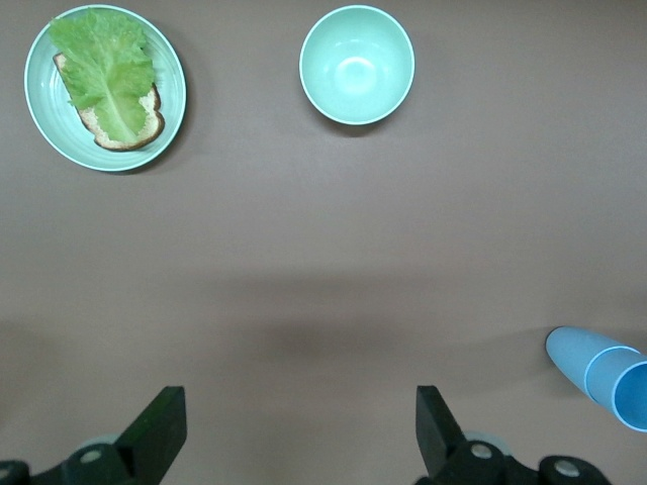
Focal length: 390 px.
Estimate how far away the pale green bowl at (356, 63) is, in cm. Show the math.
Actual span ≈ 13.8 cm
Edges: (299, 65), (413, 65)
Span in pixels = 413 - 299 = 114 px
Distance = focal length * actual span / span in pixels = 390 * 13.8 / 114 = 47.2 cm
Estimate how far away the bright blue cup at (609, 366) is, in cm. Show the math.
Actual span ≈ 7.3 cm
Edges: (588, 395), (626, 345)
Span in pixels = sqrt((626 - 588)^2 + (395 - 345)^2) = 63 px
Distance = focal length * actual span / span in pixels = 390 * 7.3 / 63 = 45.2 cm
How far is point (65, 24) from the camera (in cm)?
47.2
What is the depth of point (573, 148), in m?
0.53
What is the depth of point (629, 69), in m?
0.51
